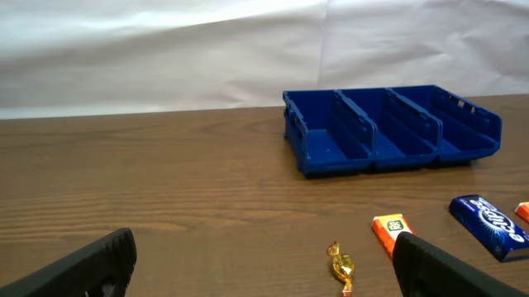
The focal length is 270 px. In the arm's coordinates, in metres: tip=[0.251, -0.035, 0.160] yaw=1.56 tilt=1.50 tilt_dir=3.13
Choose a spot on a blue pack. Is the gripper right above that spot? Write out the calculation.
Blue pack: at (489, 226)
Going straight down, the gripper lands: below the picture
Gap right in the picture: about 0.239 m
Gap up in the picture: about 0.154 m
Picture right, in the arm's axes = (cos(yaw), sin(yaw)) = (cos(1.56), sin(1.56)) = (0.011, 1.000)
Picture up, in the arm's axes = (-sin(yaw), cos(yaw)) = (-1.000, 0.011)
Move = gap right * picture right + gap up * picture up = 0.239 * (0.011, 1.000) + 0.154 * (-1.000, 0.011) = (-0.151, 0.241) m
New position = tip + move = (0.251, -0.035) + (-0.151, 0.241) = (0.100, 0.206) m
Length of the move = sqrt((-0.151)^2 + 0.241^2) = 0.284 m
Lined up (within 0.02 m)? 0.284 >= 0.02, so no
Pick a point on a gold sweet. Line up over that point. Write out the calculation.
Gold sweet: at (340, 266)
Going straight down, the gripper lands: below the picture
Gap right in the picture: about 0.075 m
Gap up in the picture: about 0.105 m
Picture right, in the arm's axes = (cos(yaw), sin(yaw)) = (cos(1.56), sin(1.56)) = (0.011, 1.000)
Picture up, in the arm's axes = (-sin(yaw), cos(yaw)) = (-1.000, 0.011)
Move = gap right * picture right + gap up * picture up = 0.075 * (0.011, 1.000) + 0.105 * (-1.000, 0.011) = (-0.104, 0.076) m
New position = tip + move = (0.251, -0.035) + (-0.104, 0.076) = (0.147, 0.041) m
Length of the move = sqrt((-0.104)^2 + 0.076^2) = 0.129 m
Already lined up (within 0.02 m)? 0.129 >= 0.02, so no
